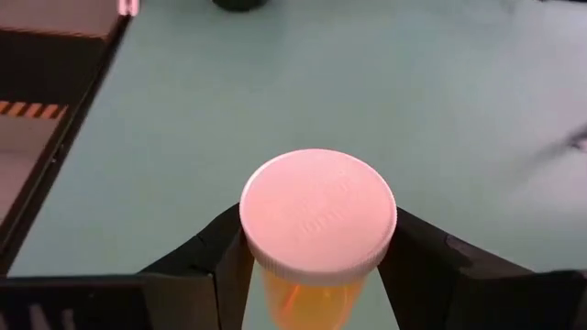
(1) If the orange-and-black striped strip at (38,111) and the cap at (318,212) were slid sideways until both sat on one line of sight from the camera, which would block the view of the other, the orange-and-black striped strip at (38,111) or the cap at (318,212)?
Solution: the cap
(2) To help someone find the cap at (318,212), should I tell them to look right of the orange-and-black striped strip at (38,111) in the image?
Solution: yes
(3) With the photo rotated by two full turns, is the cap at (318,212) to the left or right of the orange-and-black striped strip at (38,111)?
Solution: right
(4) Suppose a radar at the camera lens pinged once. Would the echo off the orange-and-black striped strip at (38,111) arrive after the echo off the cap at (318,212)?
Solution: yes
